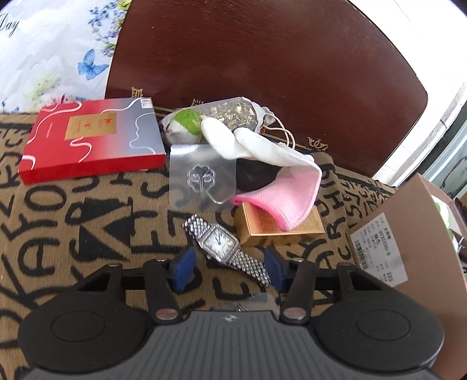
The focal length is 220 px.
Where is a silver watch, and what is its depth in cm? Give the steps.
Location: (221, 245)
Endpoints: (190, 217), (252, 277)
Size in pixels = √((252 - 190)² + (277 - 217)²) = 86 px
True size ≈ 7.0 cm
Depth = focal length · true size / size in pixels = 220 · 7.0 / 86 = 17.9 cm
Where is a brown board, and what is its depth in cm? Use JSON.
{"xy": [313, 61], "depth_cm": 21.3}
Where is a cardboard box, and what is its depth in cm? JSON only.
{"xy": [402, 243], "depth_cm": 16.2}
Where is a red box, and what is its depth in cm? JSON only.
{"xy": [93, 137], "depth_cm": 15.9}
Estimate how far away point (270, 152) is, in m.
0.172
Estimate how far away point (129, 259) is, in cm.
13.9
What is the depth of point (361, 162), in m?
0.363
